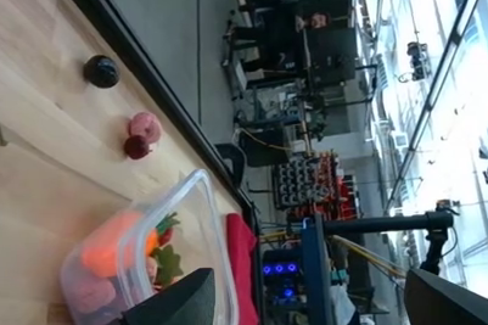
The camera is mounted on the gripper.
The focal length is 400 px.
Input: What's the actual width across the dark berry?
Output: 2.6cm
